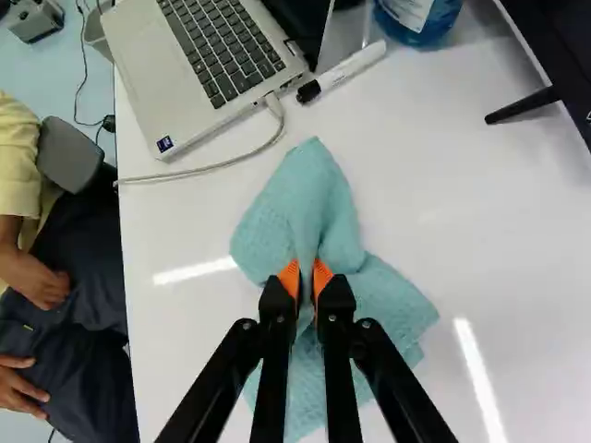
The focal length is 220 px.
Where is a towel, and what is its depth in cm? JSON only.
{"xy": [302, 217], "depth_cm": 18.4}
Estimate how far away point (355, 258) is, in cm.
20.5
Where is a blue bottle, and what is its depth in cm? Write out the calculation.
Location: (416, 22)
Endpoints: (378, 23), (453, 23)
Size in pixels = 453 - 378 = 75 px
Actual size ~ 8.5 cm
Depth = focal length * actual size / size in pixels = 220 * 8.5 / 75 = 24.9 cm
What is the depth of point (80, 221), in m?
0.45
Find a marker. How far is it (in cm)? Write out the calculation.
Location: (372, 53)
Endpoints: (297, 100), (385, 45)
Size in pixels = sqrt((385 - 297)**2 + (100 - 45)**2) = 104 px
Actual size ~ 12.0 cm
Depth = focal length * actual size / size in pixels = 220 * 12.0 / 104 = 25.4 cm
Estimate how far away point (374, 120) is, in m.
0.25
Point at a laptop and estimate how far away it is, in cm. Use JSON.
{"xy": [198, 62], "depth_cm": 28.3}
